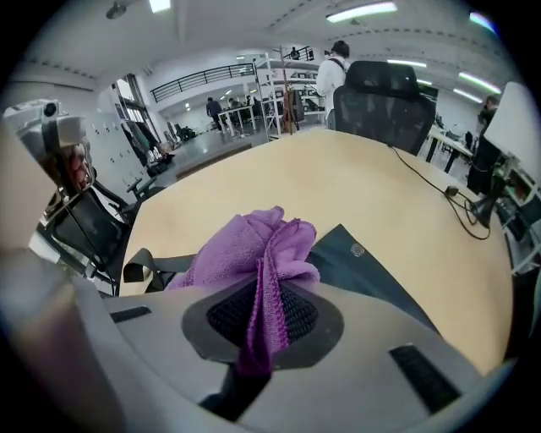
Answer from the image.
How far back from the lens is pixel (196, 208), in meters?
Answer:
About 0.294 m
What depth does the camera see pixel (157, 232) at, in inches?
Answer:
About 10.1 in
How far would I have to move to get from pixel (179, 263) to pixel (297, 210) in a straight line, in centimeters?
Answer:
About 22.9 cm
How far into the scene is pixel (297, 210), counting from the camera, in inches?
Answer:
About 9.1 in
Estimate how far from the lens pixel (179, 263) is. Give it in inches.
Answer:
About 7.3 in
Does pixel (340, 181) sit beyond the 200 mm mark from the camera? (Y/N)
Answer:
Y
